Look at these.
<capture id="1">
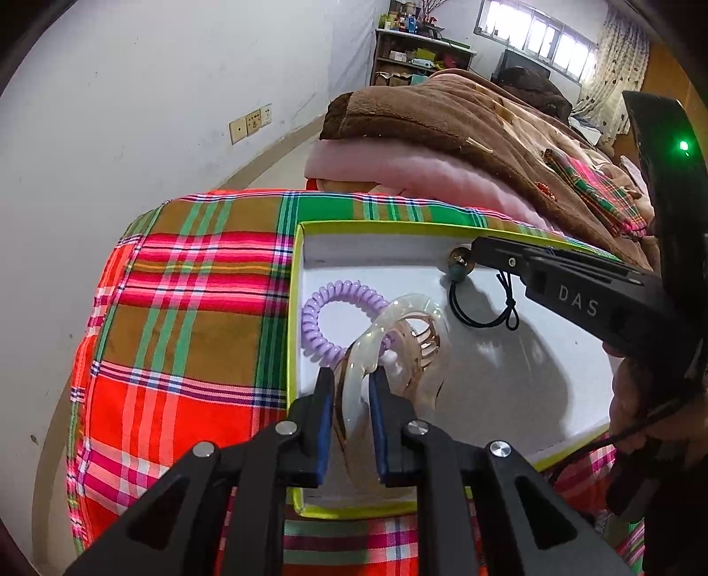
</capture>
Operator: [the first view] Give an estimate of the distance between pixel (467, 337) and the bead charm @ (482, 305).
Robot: 1.2 inches.
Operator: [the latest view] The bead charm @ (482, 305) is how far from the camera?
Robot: 6.8 inches.
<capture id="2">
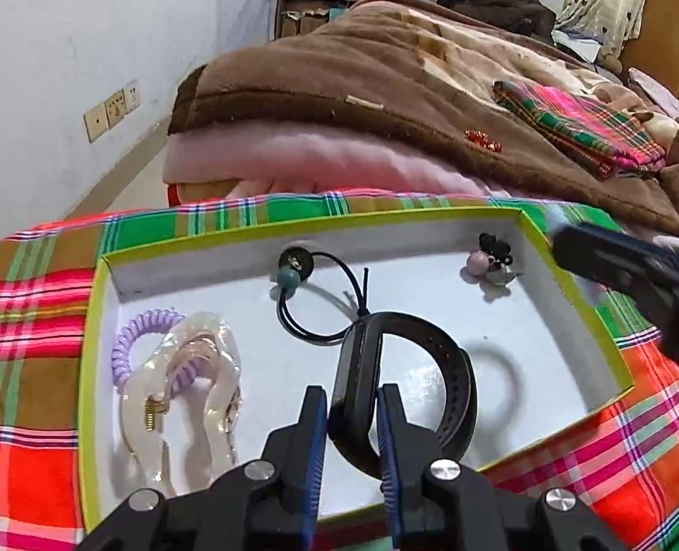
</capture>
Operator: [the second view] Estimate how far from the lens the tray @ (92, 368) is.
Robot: 5.9 inches.
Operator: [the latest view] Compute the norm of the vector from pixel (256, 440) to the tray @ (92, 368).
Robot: 3.4 inches.
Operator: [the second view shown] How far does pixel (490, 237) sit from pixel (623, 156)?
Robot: 18.6 inches.
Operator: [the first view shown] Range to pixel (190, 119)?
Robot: 23.0 inches.
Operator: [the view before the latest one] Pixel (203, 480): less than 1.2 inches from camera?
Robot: No.
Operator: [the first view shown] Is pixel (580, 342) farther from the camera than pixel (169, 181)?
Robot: No.
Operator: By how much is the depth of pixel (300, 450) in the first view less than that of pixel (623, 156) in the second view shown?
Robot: 16.3 inches.
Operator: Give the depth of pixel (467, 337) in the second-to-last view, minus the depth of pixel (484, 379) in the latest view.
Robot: -1.4 inches.
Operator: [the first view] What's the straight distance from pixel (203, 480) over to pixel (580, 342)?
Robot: 10.0 inches.
